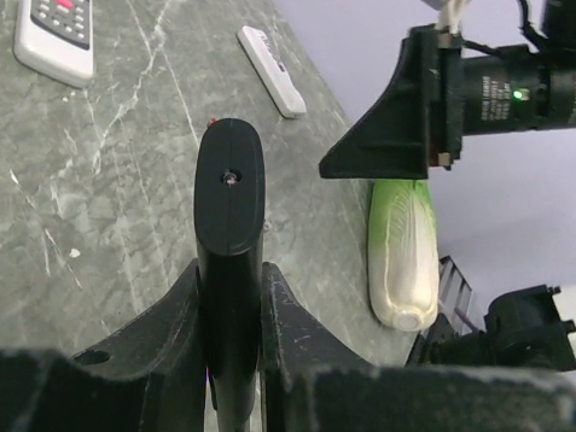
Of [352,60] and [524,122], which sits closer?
[524,122]

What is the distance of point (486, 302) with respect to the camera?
2.706 feet

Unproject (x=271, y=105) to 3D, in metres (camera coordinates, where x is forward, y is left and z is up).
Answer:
(0.582, 0.021, 0.136)

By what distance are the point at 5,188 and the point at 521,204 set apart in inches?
28.38

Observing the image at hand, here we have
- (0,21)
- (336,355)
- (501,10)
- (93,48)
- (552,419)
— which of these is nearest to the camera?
(552,419)

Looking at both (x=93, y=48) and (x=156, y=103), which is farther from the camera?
(x=156, y=103)

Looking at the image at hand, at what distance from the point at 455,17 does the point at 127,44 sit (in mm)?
273

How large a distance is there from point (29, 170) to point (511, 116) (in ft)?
1.041

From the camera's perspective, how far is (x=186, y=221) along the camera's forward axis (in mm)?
363

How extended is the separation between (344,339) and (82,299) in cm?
26.6

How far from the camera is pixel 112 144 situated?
1.119ft

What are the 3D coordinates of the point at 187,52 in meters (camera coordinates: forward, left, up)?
(0.488, 0.105, 0.171)

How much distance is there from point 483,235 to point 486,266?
5.3 cm

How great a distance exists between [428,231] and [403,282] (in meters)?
0.093

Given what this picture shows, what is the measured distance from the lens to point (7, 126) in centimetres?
27.9

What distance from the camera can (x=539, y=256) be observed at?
0.767 metres

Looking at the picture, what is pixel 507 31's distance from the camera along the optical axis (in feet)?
2.284

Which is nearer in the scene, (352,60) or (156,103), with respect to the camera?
(156,103)

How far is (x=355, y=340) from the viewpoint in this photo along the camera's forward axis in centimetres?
46.8

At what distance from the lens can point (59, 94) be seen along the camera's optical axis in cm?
32.3

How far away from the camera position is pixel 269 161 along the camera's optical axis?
0.510m

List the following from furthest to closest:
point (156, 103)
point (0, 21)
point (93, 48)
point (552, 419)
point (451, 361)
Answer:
1. point (451, 361)
2. point (156, 103)
3. point (93, 48)
4. point (0, 21)
5. point (552, 419)

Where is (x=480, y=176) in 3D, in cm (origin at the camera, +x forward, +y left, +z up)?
(76.7, -30.3, 6.2)
